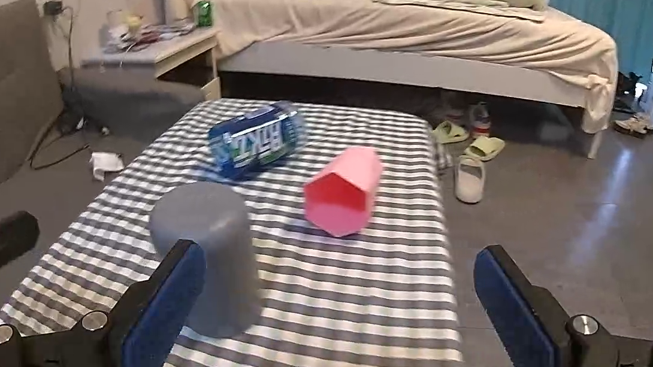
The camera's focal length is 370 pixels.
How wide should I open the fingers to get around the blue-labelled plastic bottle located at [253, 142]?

2.6 inches

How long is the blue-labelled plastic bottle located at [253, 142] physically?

4.6 inches

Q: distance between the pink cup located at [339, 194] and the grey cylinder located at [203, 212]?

5.6 inches

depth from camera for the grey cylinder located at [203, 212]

8.5 inches

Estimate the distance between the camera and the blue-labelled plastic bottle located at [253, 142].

16.1 inches

